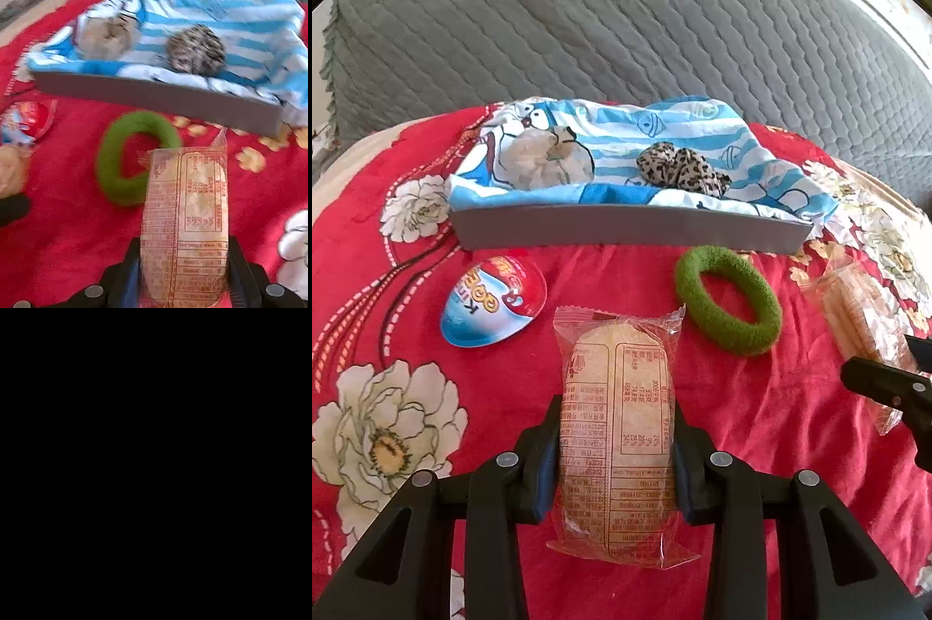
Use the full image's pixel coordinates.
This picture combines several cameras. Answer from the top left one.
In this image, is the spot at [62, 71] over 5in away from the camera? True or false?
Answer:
True.
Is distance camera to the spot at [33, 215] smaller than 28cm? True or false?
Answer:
True.
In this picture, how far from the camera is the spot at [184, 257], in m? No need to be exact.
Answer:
The camera is 0.10m from the spot at [184, 257].
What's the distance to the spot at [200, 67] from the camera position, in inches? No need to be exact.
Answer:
The spot at [200, 67] sits about 9in away.
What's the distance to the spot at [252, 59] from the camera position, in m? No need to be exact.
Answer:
Looks like 0.26m.
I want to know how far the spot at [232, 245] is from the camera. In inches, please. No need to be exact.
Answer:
Somewhere near 4in.
